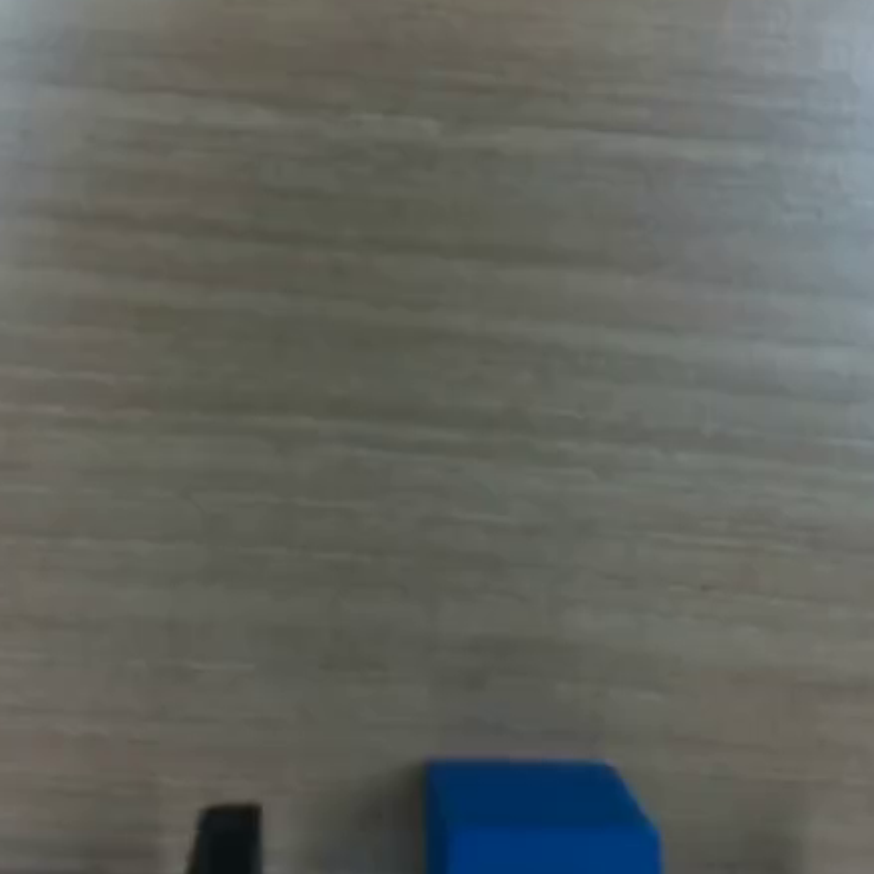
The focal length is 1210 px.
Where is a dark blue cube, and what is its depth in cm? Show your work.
Position in the image: (512, 825)
Edge pixels: (427, 827), (654, 827)
Apparent size = 654 - 427 = 227 px
True size: about 2.9 cm
Distance = focal length * true size / apparent size = 1210 * 2.9 / 227 = 15.5 cm
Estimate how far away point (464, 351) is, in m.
0.17
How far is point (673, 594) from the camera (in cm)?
17.1
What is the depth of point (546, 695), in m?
0.17
